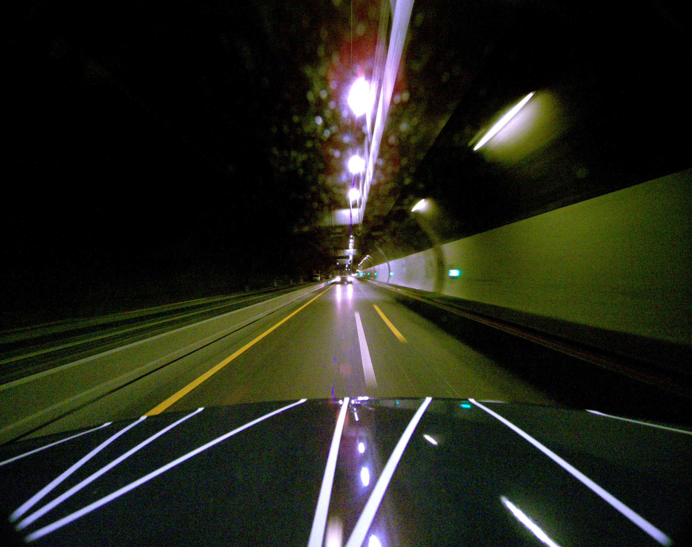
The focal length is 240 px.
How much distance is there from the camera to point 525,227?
25.6 feet

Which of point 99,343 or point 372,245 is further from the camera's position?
point 372,245

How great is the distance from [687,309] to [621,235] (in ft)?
5.82

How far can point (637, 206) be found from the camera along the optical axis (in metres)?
4.80

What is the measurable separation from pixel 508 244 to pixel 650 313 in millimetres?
4529

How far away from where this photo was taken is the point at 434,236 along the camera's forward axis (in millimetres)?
15173

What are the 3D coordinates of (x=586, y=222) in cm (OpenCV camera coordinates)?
(577, -130, 587)

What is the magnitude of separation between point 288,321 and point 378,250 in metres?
29.4

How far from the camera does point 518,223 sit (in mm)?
7986

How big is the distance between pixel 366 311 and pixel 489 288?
5.18 meters

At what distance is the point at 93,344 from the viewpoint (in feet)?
21.5

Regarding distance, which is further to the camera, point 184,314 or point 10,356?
point 184,314

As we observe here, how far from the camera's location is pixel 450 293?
1366cm

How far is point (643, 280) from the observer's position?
482 cm

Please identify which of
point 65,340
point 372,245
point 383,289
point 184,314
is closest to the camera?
point 65,340

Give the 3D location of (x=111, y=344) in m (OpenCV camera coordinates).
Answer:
(-6.22, 1.81, 6.41)

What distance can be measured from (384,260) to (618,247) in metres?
33.4

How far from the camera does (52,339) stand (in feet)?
23.7

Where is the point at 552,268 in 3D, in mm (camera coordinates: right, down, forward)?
(5921, -237, 7008)

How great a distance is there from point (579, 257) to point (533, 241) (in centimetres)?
156

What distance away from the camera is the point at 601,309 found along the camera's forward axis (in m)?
5.57

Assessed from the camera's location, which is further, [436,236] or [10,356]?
[436,236]

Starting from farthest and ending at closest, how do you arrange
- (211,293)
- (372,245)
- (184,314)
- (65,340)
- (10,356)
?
(372,245), (211,293), (184,314), (65,340), (10,356)
